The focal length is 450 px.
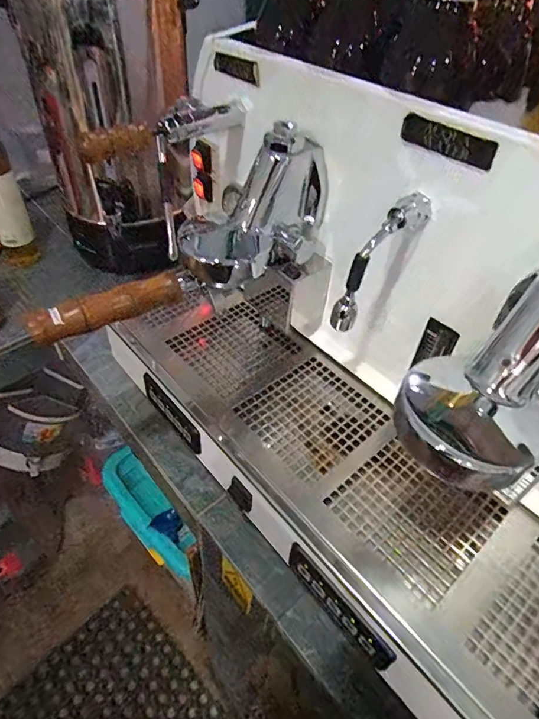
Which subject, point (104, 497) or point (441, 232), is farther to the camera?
point (104, 497)

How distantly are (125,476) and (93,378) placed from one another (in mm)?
601

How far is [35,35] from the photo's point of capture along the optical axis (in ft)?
1.99

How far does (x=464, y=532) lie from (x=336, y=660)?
20.3cm

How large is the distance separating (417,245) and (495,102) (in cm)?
14.4

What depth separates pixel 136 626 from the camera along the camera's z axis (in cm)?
131.8

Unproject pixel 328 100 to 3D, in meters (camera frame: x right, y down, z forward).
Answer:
(0.052, -0.230, 0.391)

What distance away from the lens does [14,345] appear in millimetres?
748

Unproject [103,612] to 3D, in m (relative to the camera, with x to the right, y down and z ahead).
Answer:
(-0.494, 0.750, 1.350)

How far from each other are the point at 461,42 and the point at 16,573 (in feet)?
4.93

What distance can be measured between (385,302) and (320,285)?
0.277 feet

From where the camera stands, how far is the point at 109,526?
4.833ft

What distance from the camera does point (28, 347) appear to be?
76.0 centimetres

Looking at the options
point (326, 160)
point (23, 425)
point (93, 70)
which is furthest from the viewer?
point (23, 425)

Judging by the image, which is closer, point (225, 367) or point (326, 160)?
point (326, 160)

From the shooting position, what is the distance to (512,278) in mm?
344

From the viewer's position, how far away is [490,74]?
389 mm

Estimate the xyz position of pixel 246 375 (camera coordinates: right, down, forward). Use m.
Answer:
(-0.032, 0.021, 0.609)

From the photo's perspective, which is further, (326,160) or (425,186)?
(326,160)

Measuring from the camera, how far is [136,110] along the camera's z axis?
2.496 ft

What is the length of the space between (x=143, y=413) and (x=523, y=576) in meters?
0.50

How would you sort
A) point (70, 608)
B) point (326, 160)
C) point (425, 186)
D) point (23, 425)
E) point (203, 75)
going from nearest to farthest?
1. point (425, 186)
2. point (326, 160)
3. point (203, 75)
4. point (23, 425)
5. point (70, 608)

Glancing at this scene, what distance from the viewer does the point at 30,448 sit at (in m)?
1.22
